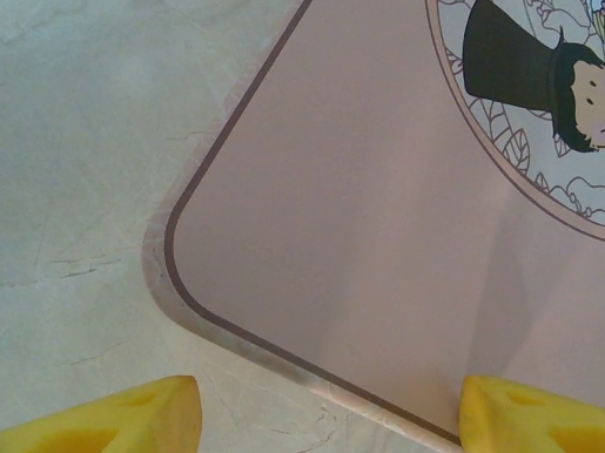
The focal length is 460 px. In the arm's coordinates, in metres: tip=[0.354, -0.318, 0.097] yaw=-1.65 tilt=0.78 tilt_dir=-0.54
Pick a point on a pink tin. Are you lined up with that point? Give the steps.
Pink tin: at (403, 237)
Going straight down, the gripper lands at: (324, 399)
Offset right in the picture ≈ 0.021 m
Offset up in the picture ≈ 0.037 m
Picture right, in the arm's axes = (cos(yaw), sin(yaw)) = (cos(-1.65), sin(-1.65)) = (-0.079, -0.997)
Picture up, in the arm's axes = (-sin(yaw), cos(yaw)) = (0.997, -0.079)
Move = offset right × picture right + offset up × picture up = 0.021 × (-0.079, -0.997) + 0.037 × (0.997, -0.079) = (0.035, -0.024) m
Goal = tip + move = (0.354, -0.318) + (0.035, -0.024) = (0.389, -0.342) m
Length of the move = √(0.035² + (-0.024)²) = 0.042 m
Lined up (within 0.02 m)? 0.042 ≥ 0.02, so no
